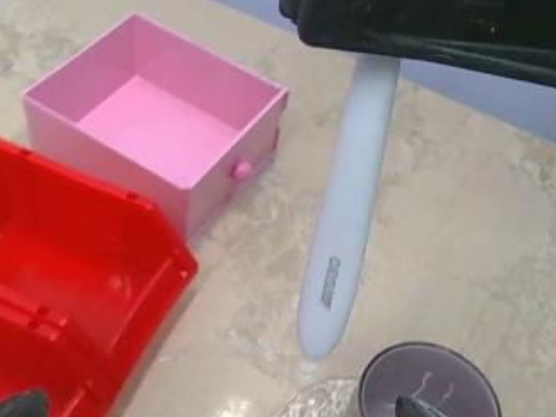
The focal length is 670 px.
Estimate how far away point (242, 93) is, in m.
0.601
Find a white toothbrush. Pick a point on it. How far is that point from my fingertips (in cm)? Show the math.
Where the fingertips would meet: pixel (218, 414), depth ≈ 14.8 cm
White toothbrush: pixel (341, 231), depth ≈ 16.8 cm
Ahead = object depth - fingertip depth = 16.8 - 14.8 = 2.0 cm
Right of the fingertips ≈ 3.0 cm
Down from the fingertips ≈ -4.3 cm
Distance = √(ahead² + right² + down²) = √(2.0² + 3.0² + (-4.3)²) = 5.6 cm
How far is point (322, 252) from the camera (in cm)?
17.3
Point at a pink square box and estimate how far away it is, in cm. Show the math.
Pixel: (147, 111)
Edges: (64, 63), (253, 173)
Apparent span = √((253 - 64)² + (173 - 63)²) = 219 px
Physical span ≈ 18.7 cm
Depth = focal length × physical span / apparent span = 670 × 18.7 / 219 = 57.2 cm
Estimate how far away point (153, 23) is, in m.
0.600
